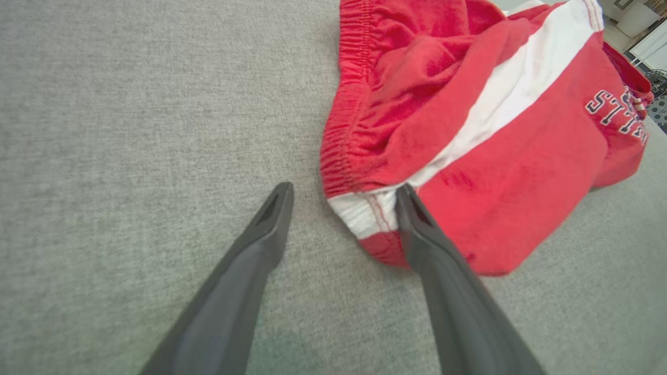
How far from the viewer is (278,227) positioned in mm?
84

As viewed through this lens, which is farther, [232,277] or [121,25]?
[121,25]

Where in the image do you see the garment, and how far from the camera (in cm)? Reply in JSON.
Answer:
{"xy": [475, 127], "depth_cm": 12.5}

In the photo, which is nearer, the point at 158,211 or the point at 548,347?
the point at 158,211

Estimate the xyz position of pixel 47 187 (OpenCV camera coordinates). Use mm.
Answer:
(-94, 0, 82)

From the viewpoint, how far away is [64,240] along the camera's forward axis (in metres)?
0.078

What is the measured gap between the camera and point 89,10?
12.1 cm

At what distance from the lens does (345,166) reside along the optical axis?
10.0 centimetres

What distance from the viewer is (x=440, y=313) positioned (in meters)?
0.068

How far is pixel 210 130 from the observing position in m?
0.109

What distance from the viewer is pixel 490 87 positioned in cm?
13.0

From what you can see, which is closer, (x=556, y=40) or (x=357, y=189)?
(x=357, y=189)

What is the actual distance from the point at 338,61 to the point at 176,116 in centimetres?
9.8

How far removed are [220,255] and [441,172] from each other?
98 millimetres

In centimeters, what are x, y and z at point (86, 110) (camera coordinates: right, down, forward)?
(-9.6, -3.0, 9.7)

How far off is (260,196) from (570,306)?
16.9 centimetres

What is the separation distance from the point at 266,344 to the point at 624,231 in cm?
25.7

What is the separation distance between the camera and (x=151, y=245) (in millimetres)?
85
